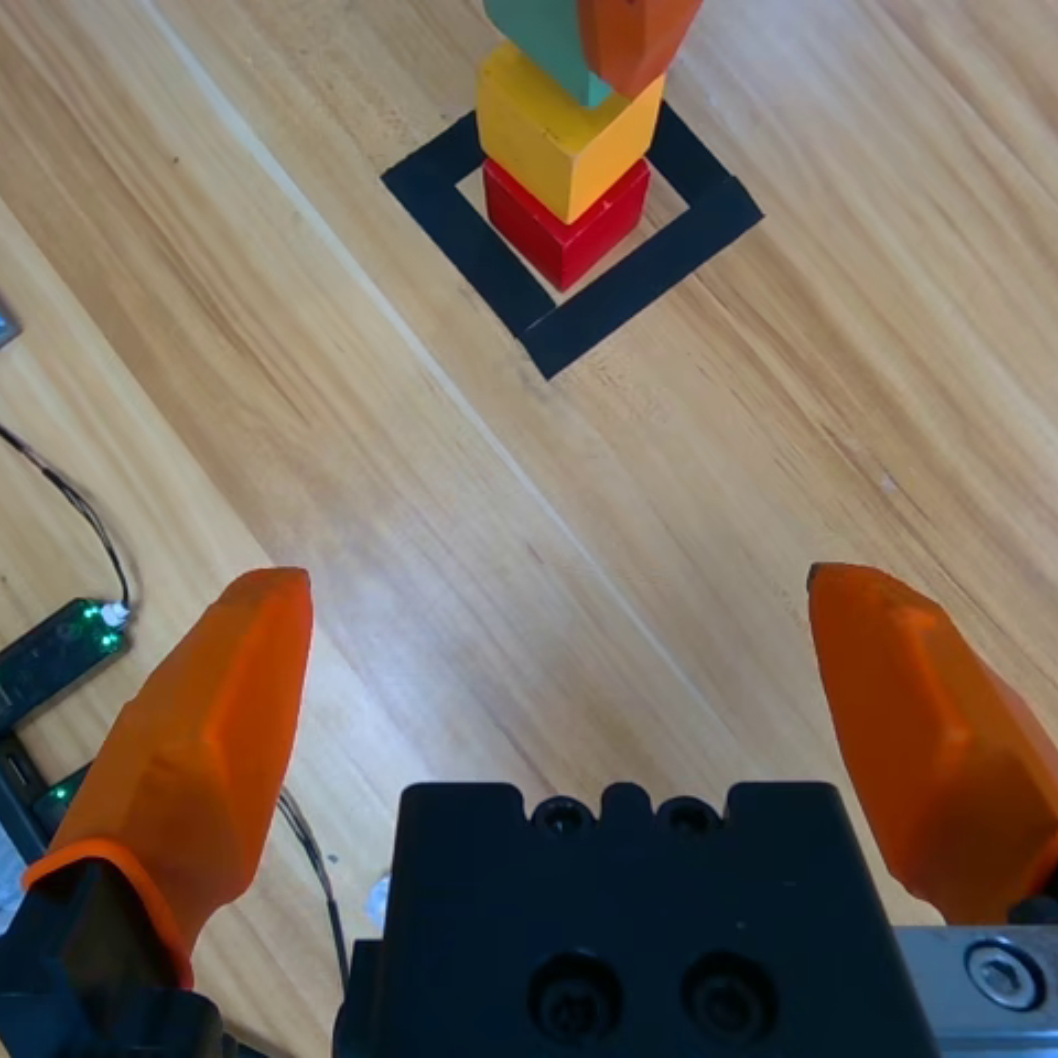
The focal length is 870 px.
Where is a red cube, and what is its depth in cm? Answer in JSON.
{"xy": [563, 252], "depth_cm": 29.1}
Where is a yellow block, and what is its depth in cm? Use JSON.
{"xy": [567, 153], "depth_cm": 24.2}
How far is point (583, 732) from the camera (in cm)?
30.4
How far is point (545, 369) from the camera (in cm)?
31.7
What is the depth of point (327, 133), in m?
0.327
